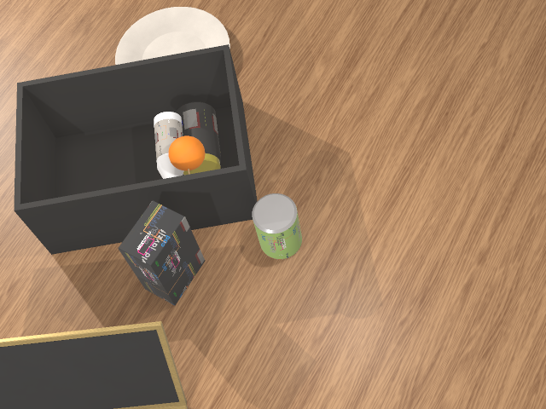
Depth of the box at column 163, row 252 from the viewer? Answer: I'd say 123 cm.
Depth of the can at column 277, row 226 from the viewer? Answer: It's roughly 128 cm from the lens.
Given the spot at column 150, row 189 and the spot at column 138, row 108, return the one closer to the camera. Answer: Looks like the spot at column 150, row 189.
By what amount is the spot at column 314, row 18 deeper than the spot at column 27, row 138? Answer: Roughly 24 cm.
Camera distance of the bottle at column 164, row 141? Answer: Around 139 cm.
